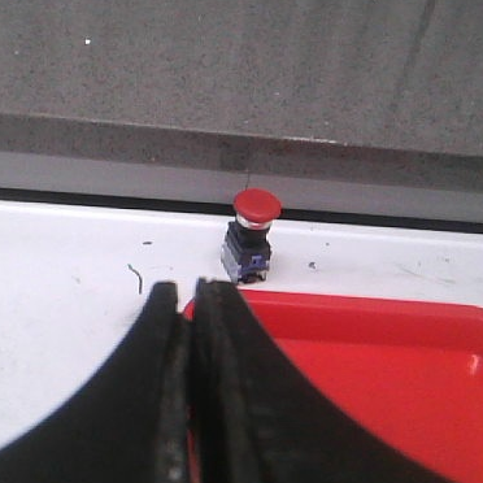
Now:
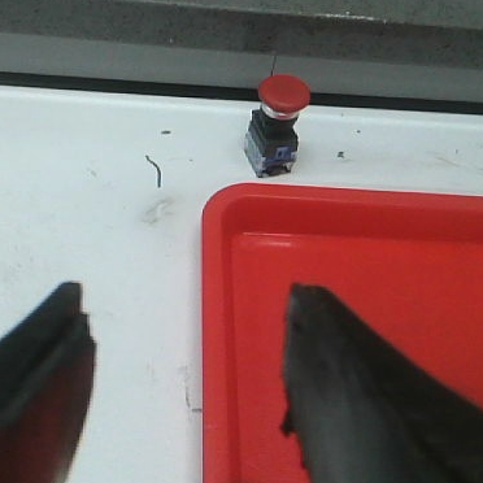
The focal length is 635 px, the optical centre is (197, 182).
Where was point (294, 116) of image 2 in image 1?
[266, 226]
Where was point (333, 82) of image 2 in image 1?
[302, 199]
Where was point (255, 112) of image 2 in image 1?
[230, 223]
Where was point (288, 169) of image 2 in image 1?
[263, 277]
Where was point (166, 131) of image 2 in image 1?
[148, 242]
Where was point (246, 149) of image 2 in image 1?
[222, 259]
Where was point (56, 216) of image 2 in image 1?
[40, 320]
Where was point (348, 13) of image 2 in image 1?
[313, 137]
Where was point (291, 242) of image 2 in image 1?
hidden
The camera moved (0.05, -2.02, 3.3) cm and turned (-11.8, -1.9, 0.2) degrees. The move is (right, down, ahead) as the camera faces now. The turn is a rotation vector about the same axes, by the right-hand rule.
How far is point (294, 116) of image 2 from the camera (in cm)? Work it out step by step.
Same point in image 1: (266, 226)
Lens distortion: small
With the camera's turn undone = (266, 226) rotated by (11.8, 1.9, -0.2) degrees = (288, 94)
Parallax in y = 94 - 116 = -22 px
Pixels from centre = 94 - 182 = -88 px
Depth = (focal length · move down - pixels from centre · move ahead) / parallax = (635 · (-2.02) - (-88) · 3.3) / (-22) = (-1282.7 - (-290.4)) / (-22) = -992.3 / (-22) = 45.1 cm
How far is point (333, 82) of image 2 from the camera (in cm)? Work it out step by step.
Same point in image 1: (302, 199)
Lens distortion: small
With the camera's turn undone = (302, 199) rotated by (11.8, 1.9, -0.2) degrees = (326, 66)
Parallax in y = 66 - 82 = -16 px
Pixels from centre = 66 - 182 = -116 px
Depth = (focal length · move down - pixels from centre · move ahead) / parallax = (635 · (-2.02) - (-116) · 3.3) / (-16) = (-1282.7 - (-382.8)) / (-16) = -899.9 / (-16) = 56.2 cm
